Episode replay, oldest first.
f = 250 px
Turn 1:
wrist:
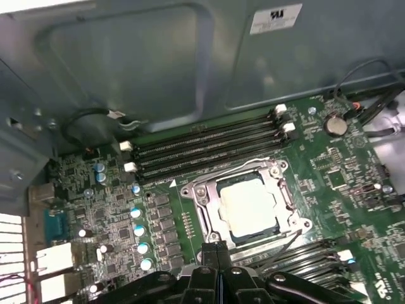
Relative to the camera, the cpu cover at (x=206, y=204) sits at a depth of 21.6 cm.
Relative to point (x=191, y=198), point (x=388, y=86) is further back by 6.8 cm.
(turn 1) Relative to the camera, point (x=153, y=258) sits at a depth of 20.3 cm.
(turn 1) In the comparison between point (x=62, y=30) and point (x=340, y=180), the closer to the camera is point (x=62, y=30).
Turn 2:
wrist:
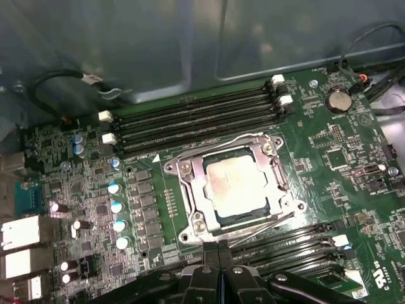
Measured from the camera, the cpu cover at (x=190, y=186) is 19.6 cm away.
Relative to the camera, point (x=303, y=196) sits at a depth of 20.2 cm.
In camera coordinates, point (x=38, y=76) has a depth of 16.1 cm.
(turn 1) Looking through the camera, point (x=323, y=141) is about 24.6 cm away.
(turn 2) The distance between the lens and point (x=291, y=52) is 20.9 cm.
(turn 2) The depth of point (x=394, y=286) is 18.4 cm.
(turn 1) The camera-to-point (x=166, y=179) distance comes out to 22.5 cm.
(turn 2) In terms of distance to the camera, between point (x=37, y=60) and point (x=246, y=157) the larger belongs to point (x=246, y=157).
